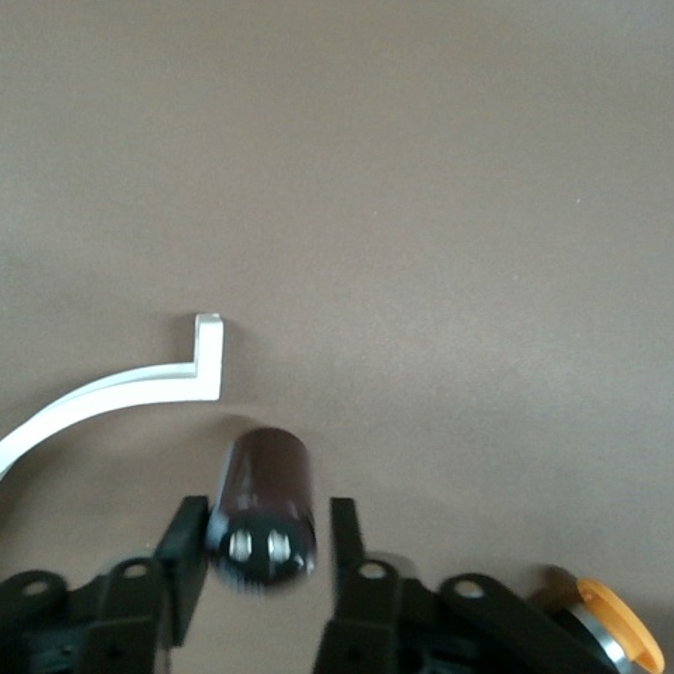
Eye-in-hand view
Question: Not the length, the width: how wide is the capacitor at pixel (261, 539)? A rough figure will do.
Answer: Roughly 25 mm.

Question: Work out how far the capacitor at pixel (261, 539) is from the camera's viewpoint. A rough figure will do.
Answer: The depth is 130 mm.

